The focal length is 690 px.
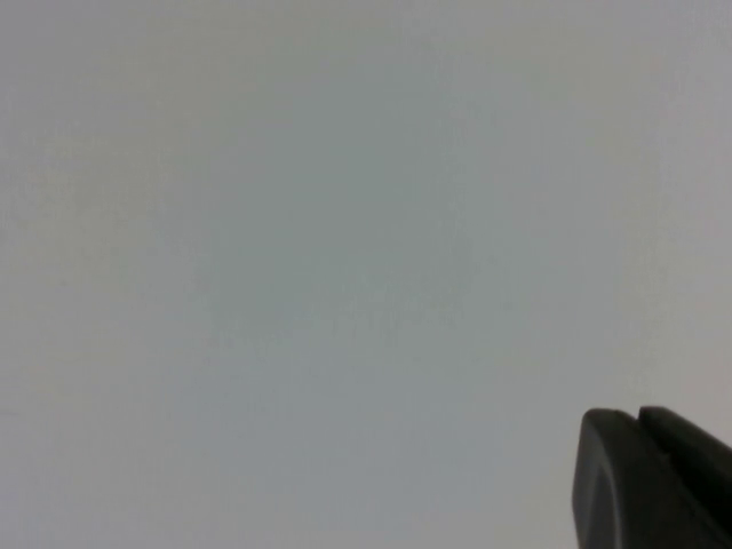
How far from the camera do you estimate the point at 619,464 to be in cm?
9.0

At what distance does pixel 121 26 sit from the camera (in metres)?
0.335

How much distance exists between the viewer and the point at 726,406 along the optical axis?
0.370 metres

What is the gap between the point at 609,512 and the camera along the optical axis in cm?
9.2

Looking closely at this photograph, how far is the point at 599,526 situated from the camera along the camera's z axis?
0.322 feet

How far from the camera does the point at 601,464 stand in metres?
0.097

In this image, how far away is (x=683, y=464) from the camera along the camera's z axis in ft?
0.299
